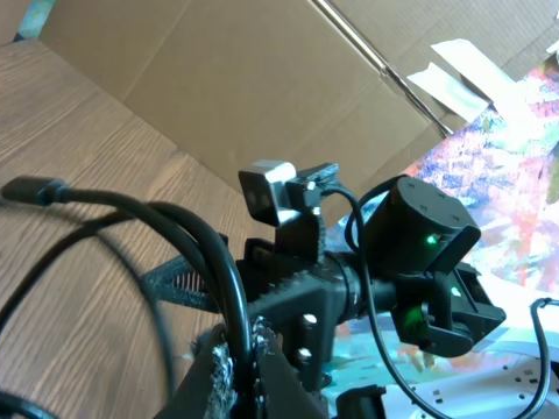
### Please tell me whether the surface at (501, 343) or the surface at (405, 47) is farther from the camera.
The surface at (405, 47)

### What's the camera depth reading for the surface at (268, 218)?
274 mm

### Is the camera more than 2100 mm away from the surface at (494, 125)?
No

### Given 300 mm, is the surface at (19, 314) nearer the camera than that?
No

### What's the z-distance of the surface at (538, 47) from the camera?
798 mm

